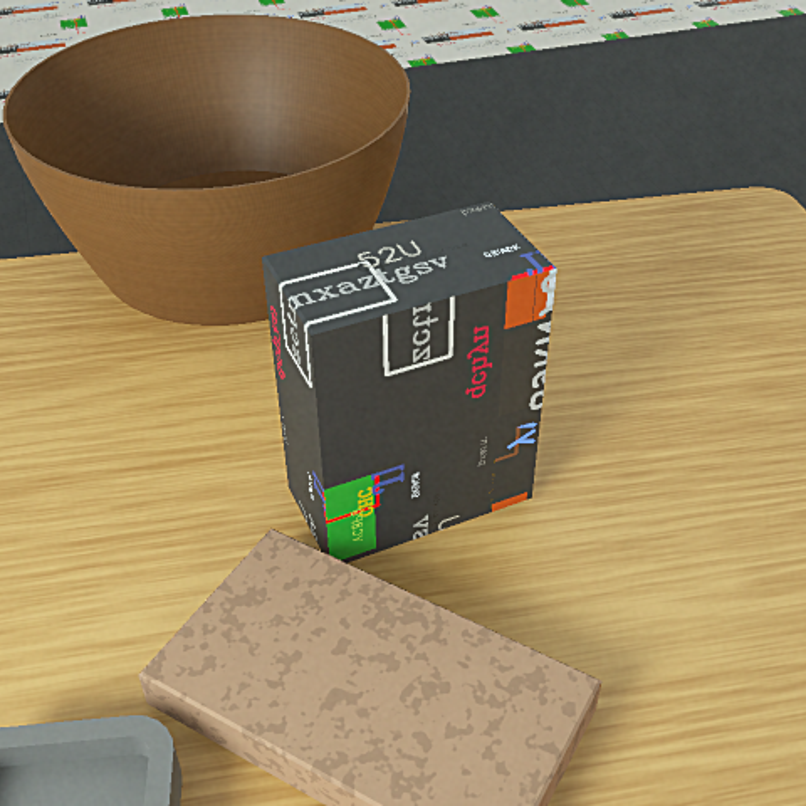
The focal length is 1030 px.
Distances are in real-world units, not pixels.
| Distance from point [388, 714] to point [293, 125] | 0.28 m |
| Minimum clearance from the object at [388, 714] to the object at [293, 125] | 0.10 m |
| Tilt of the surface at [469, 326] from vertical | 0 deg |
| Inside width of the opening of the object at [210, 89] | 0.14 m |
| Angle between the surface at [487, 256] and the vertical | 90 deg |
